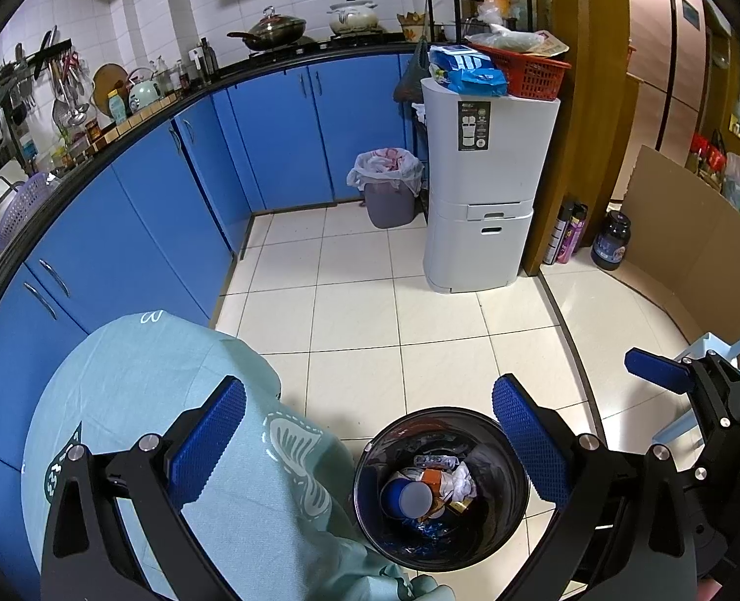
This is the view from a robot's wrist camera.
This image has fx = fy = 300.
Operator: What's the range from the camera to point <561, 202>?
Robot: 33.4 inches
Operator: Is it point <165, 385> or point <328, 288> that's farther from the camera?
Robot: Point <328, 288>
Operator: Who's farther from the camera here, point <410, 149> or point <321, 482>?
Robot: Point <410, 149>
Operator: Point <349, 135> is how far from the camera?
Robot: 47.4 inches
